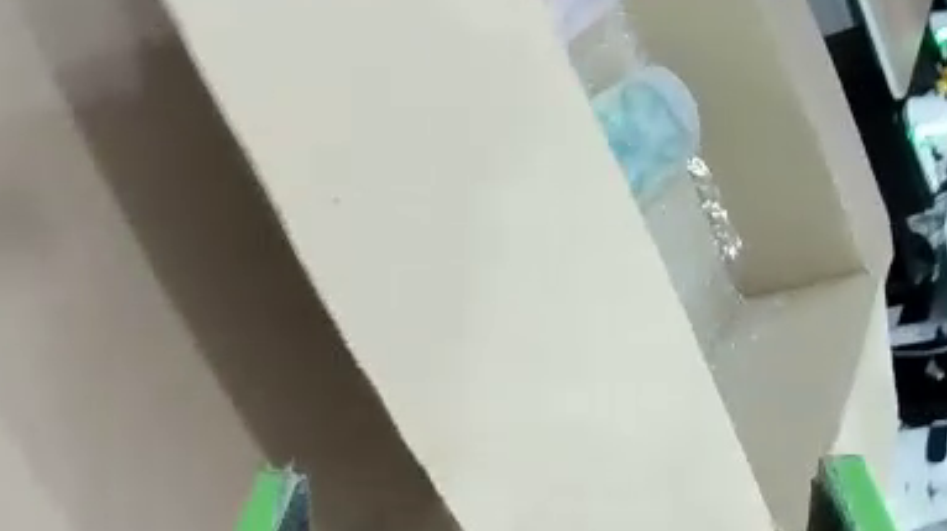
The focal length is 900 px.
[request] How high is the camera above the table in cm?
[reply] 26 centimetres
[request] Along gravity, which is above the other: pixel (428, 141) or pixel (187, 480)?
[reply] pixel (428, 141)
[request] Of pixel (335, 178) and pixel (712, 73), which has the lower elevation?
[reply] pixel (712, 73)
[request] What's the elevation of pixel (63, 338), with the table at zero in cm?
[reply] 0 centimetres
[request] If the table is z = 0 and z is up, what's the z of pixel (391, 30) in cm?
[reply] 9 centimetres
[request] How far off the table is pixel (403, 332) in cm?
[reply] 8 centimetres
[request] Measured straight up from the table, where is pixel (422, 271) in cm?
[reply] 8 centimetres
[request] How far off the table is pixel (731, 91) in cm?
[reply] 5 centimetres
